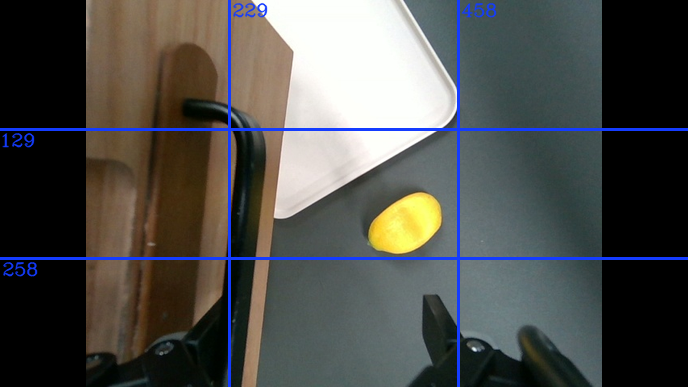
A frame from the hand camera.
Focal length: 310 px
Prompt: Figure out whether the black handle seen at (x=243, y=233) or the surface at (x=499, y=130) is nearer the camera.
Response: Closer: the black handle seen at (x=243, y=233)

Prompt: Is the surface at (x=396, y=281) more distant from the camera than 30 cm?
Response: Yes

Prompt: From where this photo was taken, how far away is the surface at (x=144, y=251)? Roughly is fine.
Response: I'd say 11 cm.

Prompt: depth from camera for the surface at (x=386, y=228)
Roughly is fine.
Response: It's 32 cm away.

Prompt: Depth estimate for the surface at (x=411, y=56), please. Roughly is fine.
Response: Depth: 35 cm.

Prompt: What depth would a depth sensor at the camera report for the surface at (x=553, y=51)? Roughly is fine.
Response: Depth: 32 cm.

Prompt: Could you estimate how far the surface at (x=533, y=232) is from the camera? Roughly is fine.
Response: Its depth is about 33 cm.

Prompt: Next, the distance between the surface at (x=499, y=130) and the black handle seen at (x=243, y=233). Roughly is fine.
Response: Around 31 cm, point to point.

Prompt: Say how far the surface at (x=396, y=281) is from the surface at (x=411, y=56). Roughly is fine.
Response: Straight line: 26 cm.

